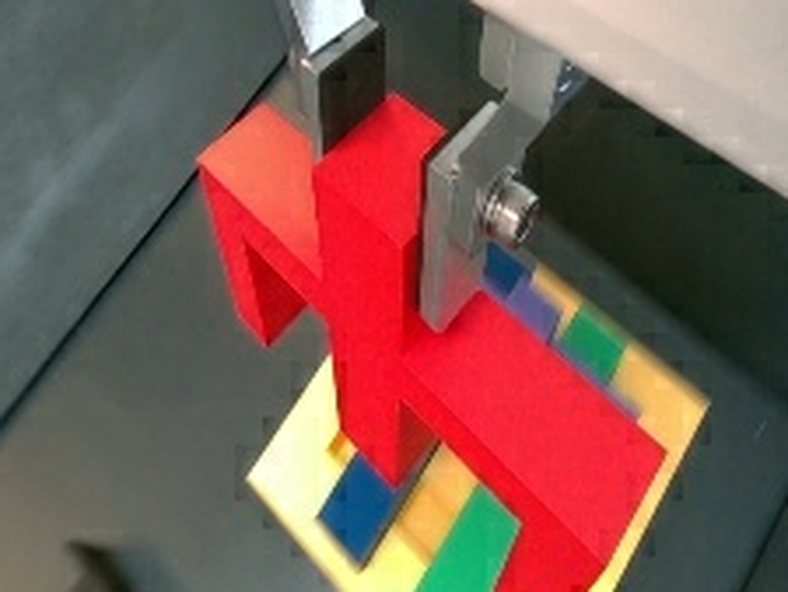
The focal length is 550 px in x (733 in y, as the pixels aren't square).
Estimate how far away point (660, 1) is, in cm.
6.2
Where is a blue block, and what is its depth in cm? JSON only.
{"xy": [362, 509], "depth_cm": 35.6}
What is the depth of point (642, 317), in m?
0.449
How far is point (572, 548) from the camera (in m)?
0.133
